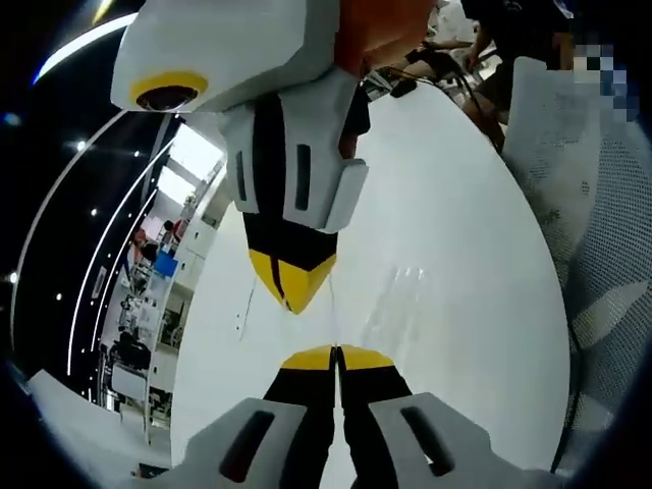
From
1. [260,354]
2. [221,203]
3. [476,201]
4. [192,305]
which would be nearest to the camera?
[476,201]

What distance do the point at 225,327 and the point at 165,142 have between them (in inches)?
218.97

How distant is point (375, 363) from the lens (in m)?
0.08

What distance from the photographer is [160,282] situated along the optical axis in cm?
174.7

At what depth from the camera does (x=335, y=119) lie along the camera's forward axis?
2.65 inches

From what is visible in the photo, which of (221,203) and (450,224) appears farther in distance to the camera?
(221,203)

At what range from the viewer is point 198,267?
198.6 centimetres

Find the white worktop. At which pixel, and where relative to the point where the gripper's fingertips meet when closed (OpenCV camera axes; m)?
(458, 233), offset (0.169, -0.063, 0.119)

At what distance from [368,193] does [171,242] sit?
14.712 ft

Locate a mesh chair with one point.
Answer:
[582,183]

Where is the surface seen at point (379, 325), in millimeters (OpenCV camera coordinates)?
(63, 106, 258)

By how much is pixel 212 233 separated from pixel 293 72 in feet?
8.44

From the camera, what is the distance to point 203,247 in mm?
2104

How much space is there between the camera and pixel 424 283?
9.71 inches

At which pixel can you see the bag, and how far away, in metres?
(393, 289), 0.271 metres

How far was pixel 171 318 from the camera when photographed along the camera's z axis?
3074mm

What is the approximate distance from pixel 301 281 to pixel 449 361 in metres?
0.19

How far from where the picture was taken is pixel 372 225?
0.35 meters

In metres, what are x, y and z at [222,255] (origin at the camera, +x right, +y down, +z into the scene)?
(-0.444, 0.049, 0.805)

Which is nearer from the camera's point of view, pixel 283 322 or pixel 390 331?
pixel 390 331
